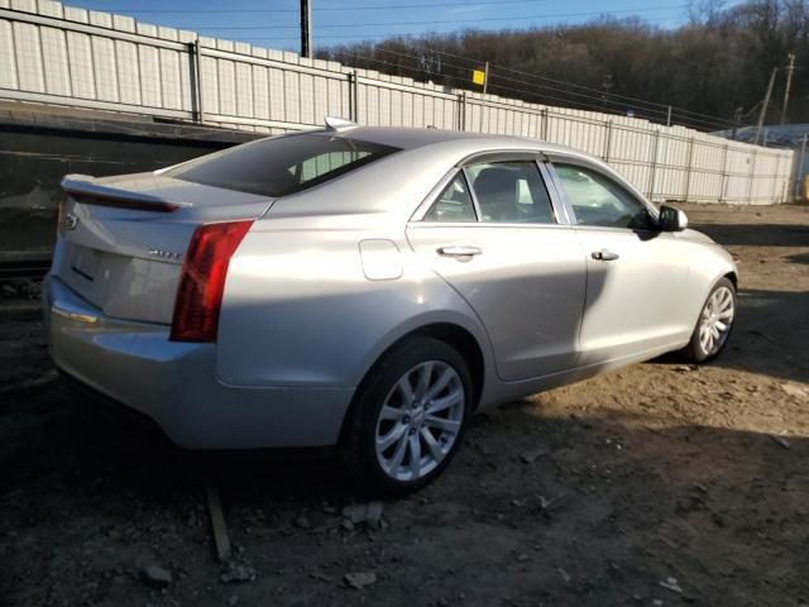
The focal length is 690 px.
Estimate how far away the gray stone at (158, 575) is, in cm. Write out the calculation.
Endpoints: (141, 572), (172, 581)
Physical span ~ 11.2 cm
Apparent span = sqrt((172 - 141)**2 + (581 - 572)**2) = 32 px
Distance = focal length * physical span / apparent span = 690 * 11.2 / 32 = 241.5 cm
